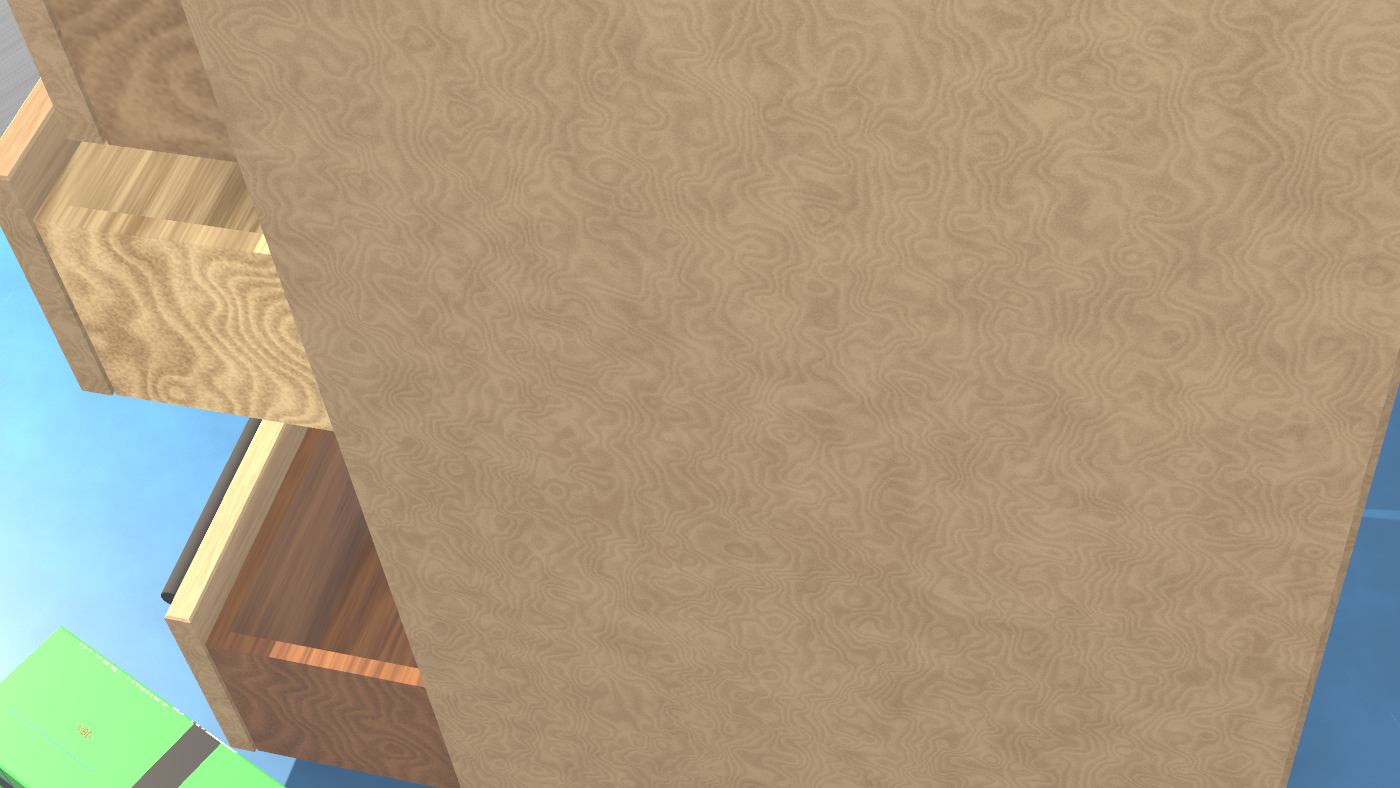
The spot at pixel column 849, row 787 is at a depth of 76.3cm.
Between the spot at pixel column 216, row 464 and the spot at pixel column 225, row 615, the one more in the foreground is the spot at pixel column 225, row 615.
Judging by eye, the spot at pixel column 398, row 731 is 89.2cm from the camera.
In the real scene, the spot at pixel column 627, row 121 and the spot at pixel column 216, row 464 are separated by 61.0cm, point to point.
From the viewpoint of this photo, the spot at pixel column 627, row 121 is 52.1cm away.
The camera depth at the spot at pixel column 956, row 471 is 59.7cm.
Relative to the camera, the spot at pixel column 1392, row 693 sits at a depth of 93.6cm.
As the crow flies, the spot at pixel column 1392, row 693 to the spot at pixel column 225, row 615 is 51.6cm.
